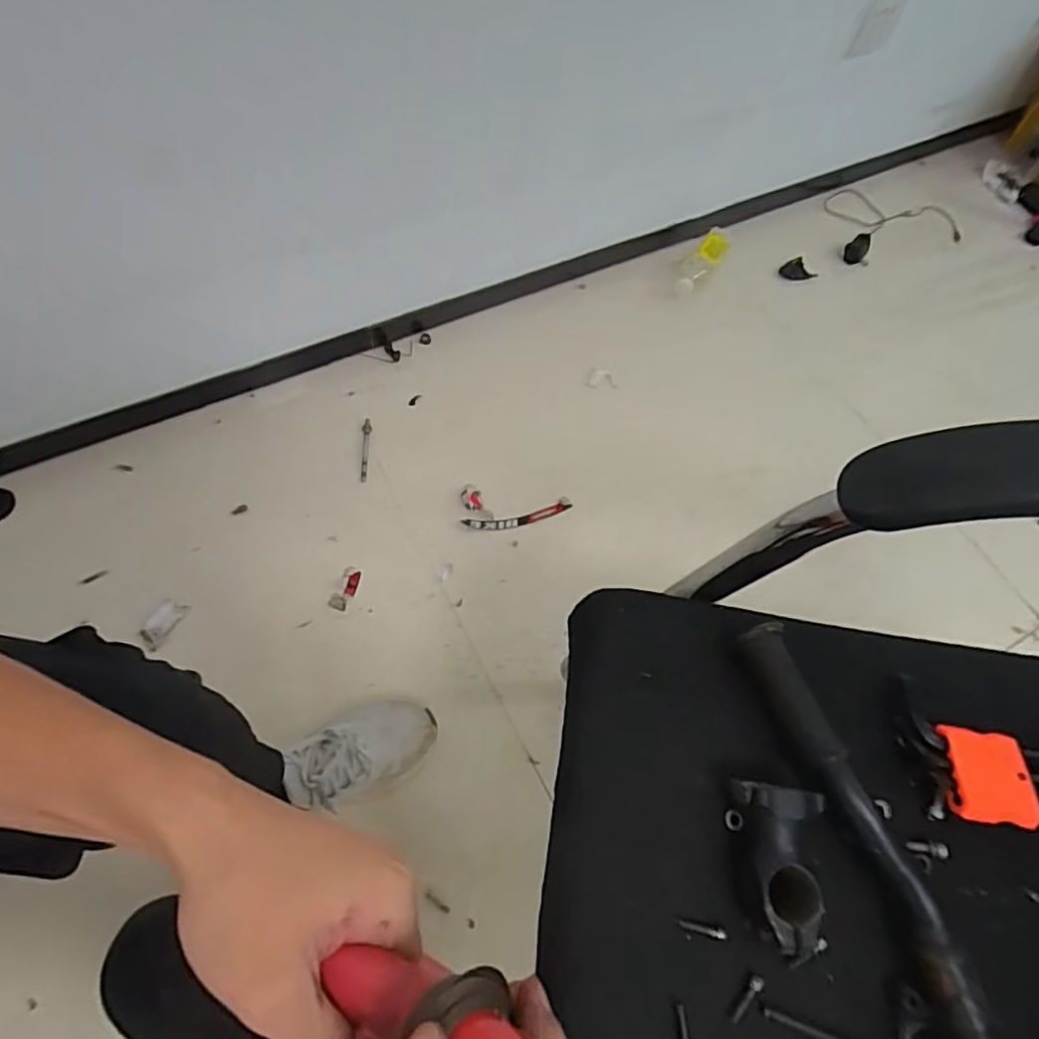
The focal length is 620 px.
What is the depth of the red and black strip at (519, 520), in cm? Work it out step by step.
Opposite edges: (464, 525), (572, 505)
Real size ≈ 17.0 cm
Size in the image = √((572 - 464)² + (525 - 505)²) = 110 px
Depth = focal length · real size / size in the image = 620 · 17.0 / 110 = 95.8 cm
